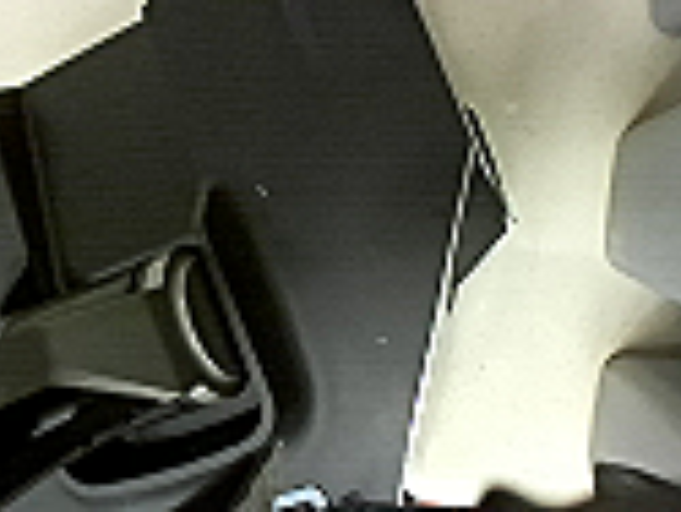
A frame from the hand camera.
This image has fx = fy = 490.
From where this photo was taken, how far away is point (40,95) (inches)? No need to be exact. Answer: Depth: 20 in.
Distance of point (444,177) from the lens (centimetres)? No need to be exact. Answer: Approximately 38 cm.
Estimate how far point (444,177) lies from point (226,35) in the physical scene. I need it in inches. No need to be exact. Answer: It's about 9 in.
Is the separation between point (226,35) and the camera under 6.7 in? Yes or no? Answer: no
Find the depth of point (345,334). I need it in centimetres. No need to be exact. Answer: Close to 39 cm.
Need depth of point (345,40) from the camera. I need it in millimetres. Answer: I'd estimate 399 mm.
